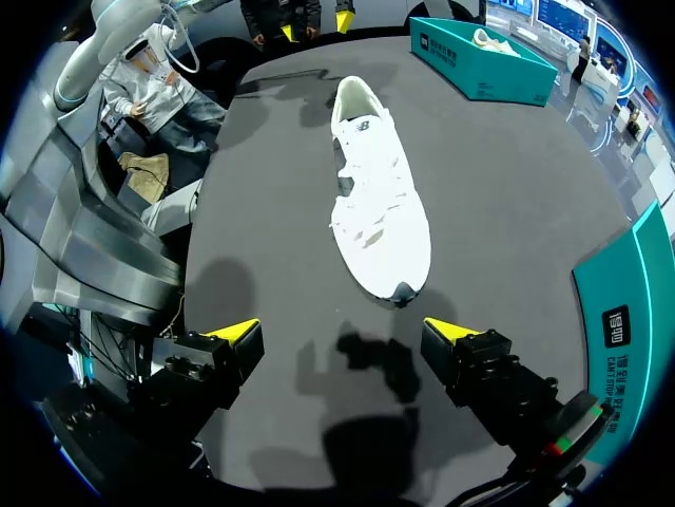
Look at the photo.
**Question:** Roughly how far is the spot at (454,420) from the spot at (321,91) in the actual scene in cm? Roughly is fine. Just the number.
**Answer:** 67

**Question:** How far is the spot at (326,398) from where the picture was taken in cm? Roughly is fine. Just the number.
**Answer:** 21

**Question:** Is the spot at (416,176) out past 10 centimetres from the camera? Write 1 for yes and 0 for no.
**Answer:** 1

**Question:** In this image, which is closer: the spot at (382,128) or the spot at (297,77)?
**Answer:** spot at (382,128)

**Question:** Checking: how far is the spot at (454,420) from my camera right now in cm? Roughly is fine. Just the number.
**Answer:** 17

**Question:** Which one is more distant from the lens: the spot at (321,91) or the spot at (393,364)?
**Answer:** spot at (321,91)

